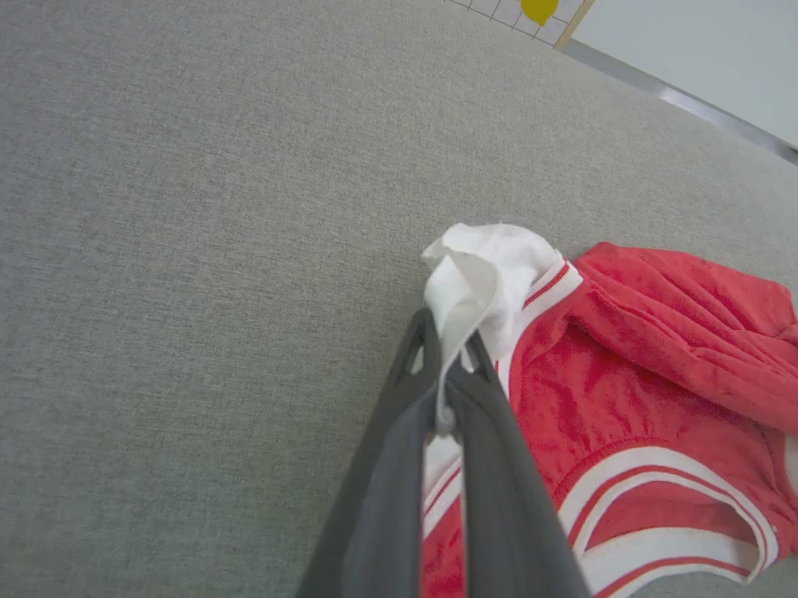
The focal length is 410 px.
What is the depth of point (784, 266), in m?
0.350
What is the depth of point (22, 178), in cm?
16.4
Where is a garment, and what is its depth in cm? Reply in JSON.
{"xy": [705, 439], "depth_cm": 23.1}
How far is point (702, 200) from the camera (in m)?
0.345
